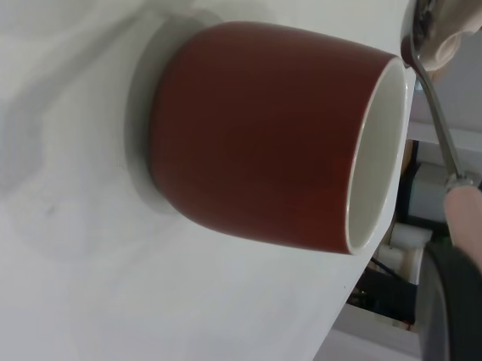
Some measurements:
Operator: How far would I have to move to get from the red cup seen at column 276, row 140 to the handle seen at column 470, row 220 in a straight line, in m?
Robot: 0.082 meters.
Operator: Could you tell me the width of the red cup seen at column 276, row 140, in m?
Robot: 0.117 meters.
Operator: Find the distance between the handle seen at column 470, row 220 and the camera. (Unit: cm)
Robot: 11.9 centimeters.
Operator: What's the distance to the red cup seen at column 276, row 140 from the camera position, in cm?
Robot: 18.5 centimeters.
